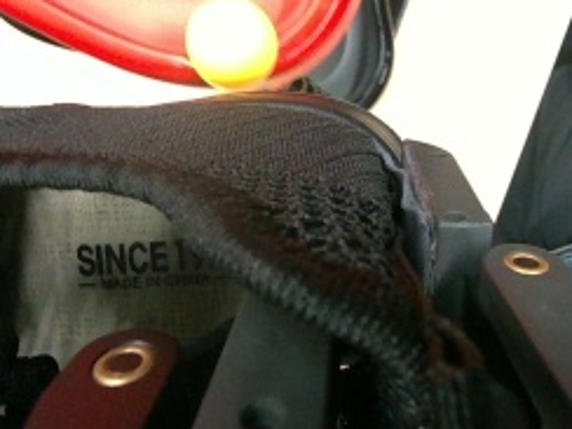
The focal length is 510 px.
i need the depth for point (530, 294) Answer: Estimated at 7.0 centimeters.
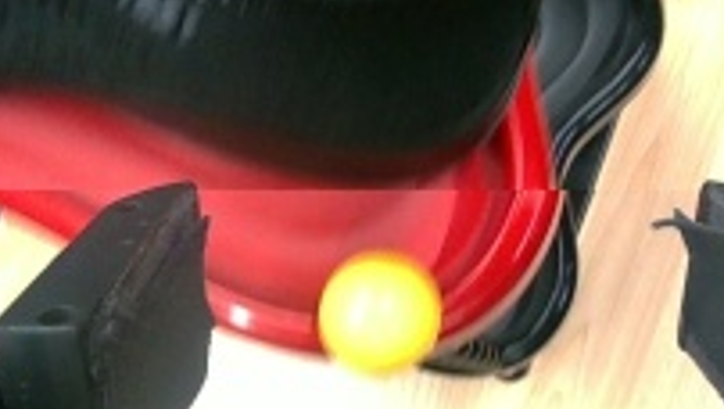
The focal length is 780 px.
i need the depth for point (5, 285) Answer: Estimated at 66.4 centimeters.
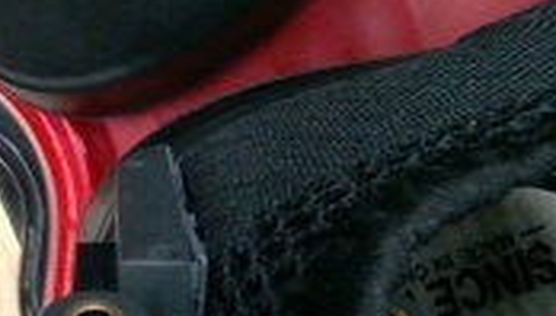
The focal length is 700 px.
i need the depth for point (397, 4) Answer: Estimated at 18.2 centimeters.
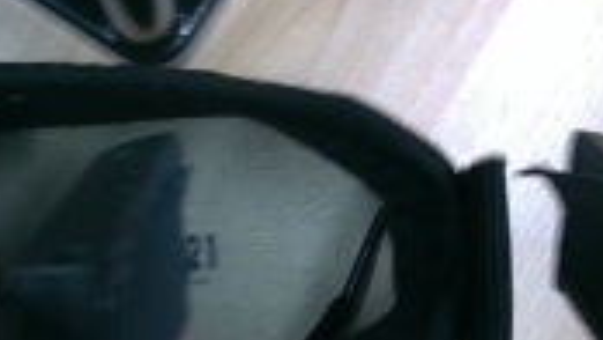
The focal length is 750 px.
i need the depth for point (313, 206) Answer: Estimated at 20.3 centimeters.
